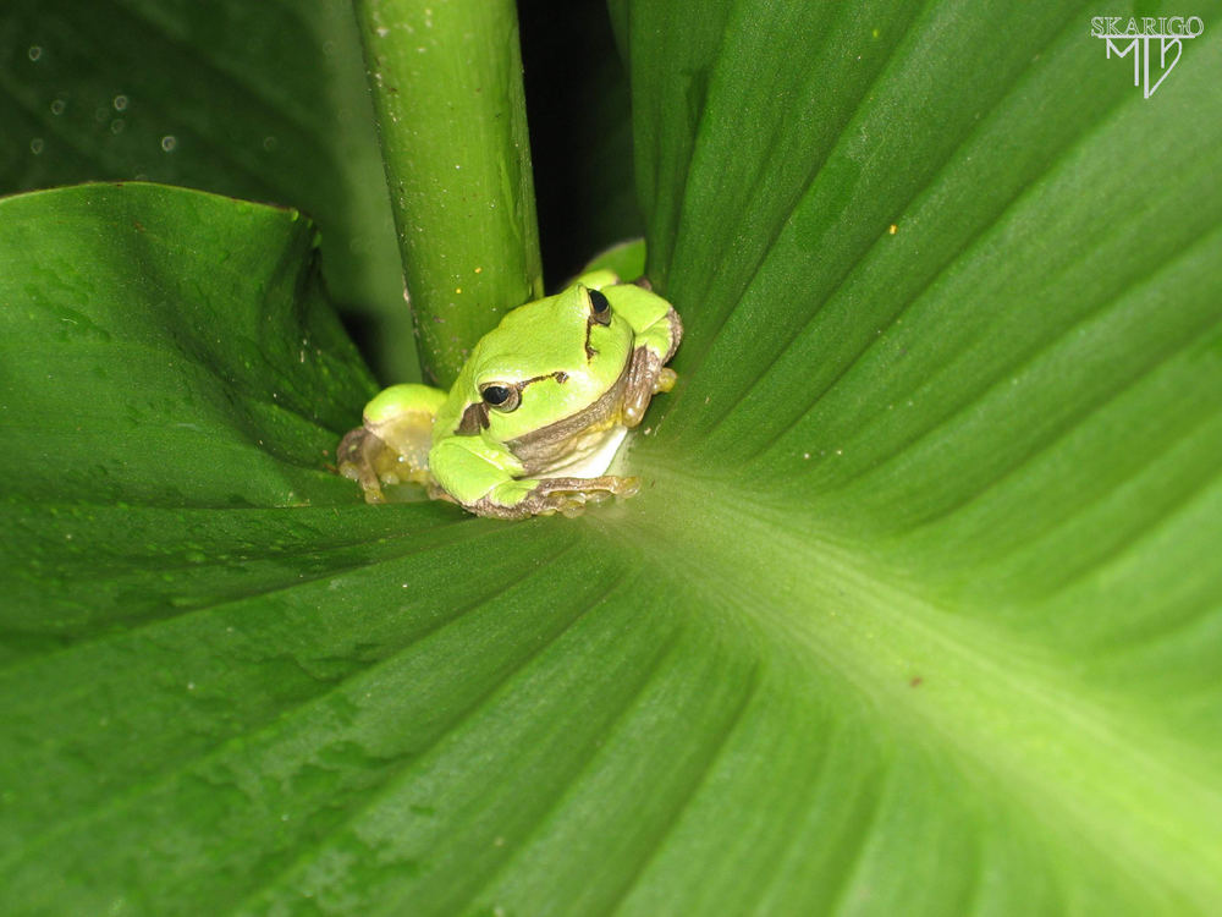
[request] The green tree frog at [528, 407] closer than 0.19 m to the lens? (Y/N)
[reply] Y
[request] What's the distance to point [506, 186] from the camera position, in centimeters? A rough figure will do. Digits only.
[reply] 10
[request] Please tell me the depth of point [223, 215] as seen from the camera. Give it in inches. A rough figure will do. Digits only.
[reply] 4
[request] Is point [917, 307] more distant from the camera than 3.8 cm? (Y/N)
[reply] Y
